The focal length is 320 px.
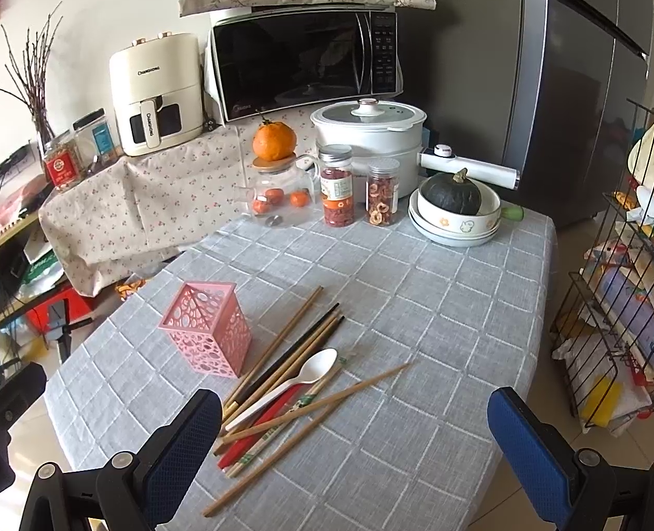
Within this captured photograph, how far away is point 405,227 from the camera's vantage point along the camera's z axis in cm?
57.9

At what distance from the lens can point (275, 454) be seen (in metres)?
0.291

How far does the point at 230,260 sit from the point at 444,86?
762 mm

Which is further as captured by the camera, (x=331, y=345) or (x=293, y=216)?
(x=293, y=216)

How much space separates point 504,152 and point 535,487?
826 mm

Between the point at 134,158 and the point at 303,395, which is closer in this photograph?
the point at 303,395

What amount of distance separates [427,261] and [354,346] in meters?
0.202

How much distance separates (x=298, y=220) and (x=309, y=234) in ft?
0.183

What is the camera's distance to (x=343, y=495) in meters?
0.256

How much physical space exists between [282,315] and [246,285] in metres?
0.091

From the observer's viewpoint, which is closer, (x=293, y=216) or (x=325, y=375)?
(x=325, y=375)

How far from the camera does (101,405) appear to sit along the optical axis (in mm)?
343

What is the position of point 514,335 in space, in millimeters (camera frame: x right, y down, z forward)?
(256, 92, 377)

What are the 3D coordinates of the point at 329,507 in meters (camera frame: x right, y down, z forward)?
(-0.003, 0.235, 0.248)

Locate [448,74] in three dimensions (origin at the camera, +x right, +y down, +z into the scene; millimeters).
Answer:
(328, -560, 752)

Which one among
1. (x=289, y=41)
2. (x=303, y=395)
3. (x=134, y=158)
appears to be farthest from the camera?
(x=134, y=158)

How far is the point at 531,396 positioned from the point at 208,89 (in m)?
1.023

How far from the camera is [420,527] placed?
21.8 centimetres

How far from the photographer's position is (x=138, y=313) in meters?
0.475

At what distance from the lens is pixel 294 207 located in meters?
0.664

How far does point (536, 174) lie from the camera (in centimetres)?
68.4

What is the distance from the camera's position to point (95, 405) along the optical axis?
34.3 centimetres

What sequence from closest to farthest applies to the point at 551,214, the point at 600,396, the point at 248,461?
1. the point at 248,461
2. the point at 600,396
3. the point at 551,214
